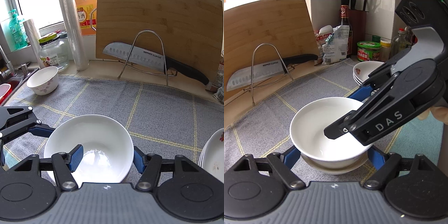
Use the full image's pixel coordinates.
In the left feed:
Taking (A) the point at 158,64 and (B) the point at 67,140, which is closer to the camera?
(B) the point at 67,140

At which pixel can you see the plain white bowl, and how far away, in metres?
[92, 138], 0.168 metres

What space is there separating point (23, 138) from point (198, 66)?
1.561 feet

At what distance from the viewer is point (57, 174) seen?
62mm

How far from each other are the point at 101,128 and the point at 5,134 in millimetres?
123

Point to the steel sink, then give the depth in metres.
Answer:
(11,81), 0.518 metres

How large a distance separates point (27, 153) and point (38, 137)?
45 millimetres

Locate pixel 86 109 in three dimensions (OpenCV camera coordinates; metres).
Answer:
(-0.059, -0.005, 0.299)

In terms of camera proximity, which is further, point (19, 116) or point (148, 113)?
point (148, 113)

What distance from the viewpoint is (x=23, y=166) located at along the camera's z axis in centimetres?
6.5

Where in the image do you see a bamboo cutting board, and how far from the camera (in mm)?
(160, 31), 259 mm

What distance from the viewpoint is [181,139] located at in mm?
223

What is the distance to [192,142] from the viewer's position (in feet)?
0.70

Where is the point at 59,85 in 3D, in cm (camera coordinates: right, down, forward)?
(-16.6, -8.7, 38.1)

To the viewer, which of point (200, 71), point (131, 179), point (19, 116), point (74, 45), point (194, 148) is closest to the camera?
point (19, 116)

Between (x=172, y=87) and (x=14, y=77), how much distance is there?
0.72 metres

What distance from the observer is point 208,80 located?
0.25 meters

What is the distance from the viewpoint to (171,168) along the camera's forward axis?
81 millimetres

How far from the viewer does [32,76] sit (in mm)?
354

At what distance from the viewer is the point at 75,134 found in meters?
0.16

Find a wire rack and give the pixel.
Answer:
(147,57)
